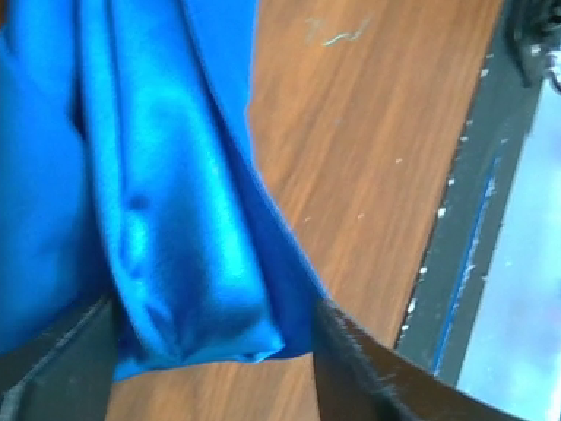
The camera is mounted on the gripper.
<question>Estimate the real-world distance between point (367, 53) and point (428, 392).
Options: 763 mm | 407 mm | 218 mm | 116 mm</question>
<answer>218 mm</answer>
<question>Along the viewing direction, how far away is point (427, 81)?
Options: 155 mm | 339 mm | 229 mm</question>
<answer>339 mm</answer>
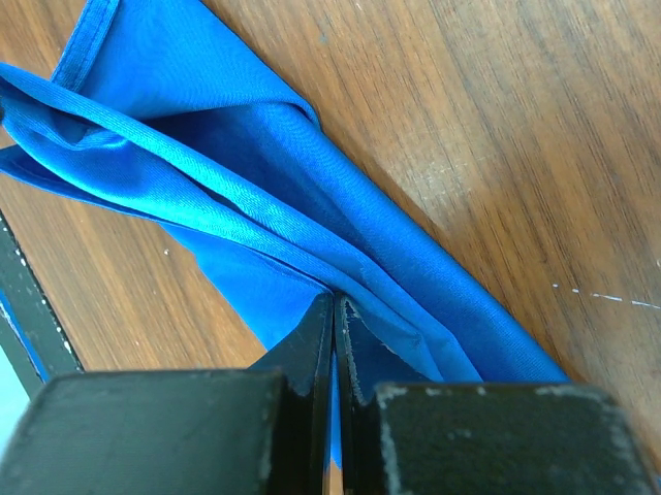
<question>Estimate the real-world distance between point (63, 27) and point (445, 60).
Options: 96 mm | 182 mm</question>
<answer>182 mm</answer>
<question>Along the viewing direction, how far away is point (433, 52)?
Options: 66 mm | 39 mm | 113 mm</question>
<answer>113 mm</answer>
